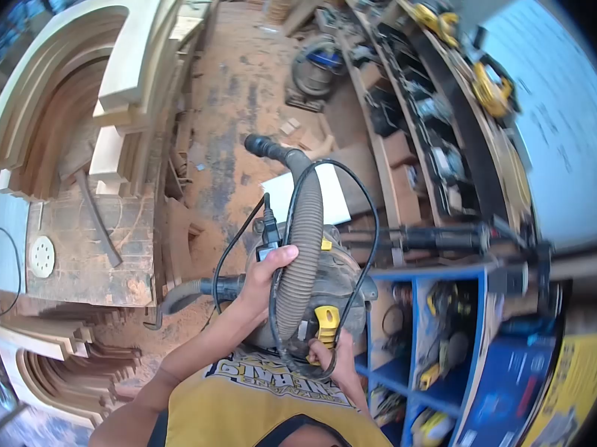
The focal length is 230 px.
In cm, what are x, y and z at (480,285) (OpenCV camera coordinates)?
(43.3, 13.8, 40.0)

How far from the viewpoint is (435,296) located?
58.6 cm

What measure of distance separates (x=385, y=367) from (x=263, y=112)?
1779 millimetres

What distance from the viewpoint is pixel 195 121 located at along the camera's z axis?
1336mm

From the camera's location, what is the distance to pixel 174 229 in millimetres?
824

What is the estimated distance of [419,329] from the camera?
587 millimetres

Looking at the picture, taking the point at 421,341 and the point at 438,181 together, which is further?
the point at 438,181

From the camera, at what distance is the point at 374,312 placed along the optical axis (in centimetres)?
80.4

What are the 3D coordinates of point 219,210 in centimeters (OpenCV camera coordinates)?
(-48.5, -8.1, 136.6)

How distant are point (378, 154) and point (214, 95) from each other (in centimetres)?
126.3

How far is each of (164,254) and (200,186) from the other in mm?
662

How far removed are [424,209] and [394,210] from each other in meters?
0.14

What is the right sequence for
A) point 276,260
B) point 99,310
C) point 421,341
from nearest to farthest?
point 276,260 < point 421,341 < point 99,310

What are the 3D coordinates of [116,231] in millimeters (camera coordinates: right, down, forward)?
(-457, 15, 448)

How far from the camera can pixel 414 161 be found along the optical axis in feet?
2.87

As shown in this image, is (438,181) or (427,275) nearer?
(427,275)

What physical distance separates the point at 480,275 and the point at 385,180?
2.270ft

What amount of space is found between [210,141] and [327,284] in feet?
4.39

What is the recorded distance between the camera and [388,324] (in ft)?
2.69

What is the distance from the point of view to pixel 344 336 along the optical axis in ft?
1.19

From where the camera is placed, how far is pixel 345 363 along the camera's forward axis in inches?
13.08

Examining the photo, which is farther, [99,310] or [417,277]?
[99,310]

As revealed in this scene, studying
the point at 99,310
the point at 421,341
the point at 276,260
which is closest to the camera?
the point at 276,260
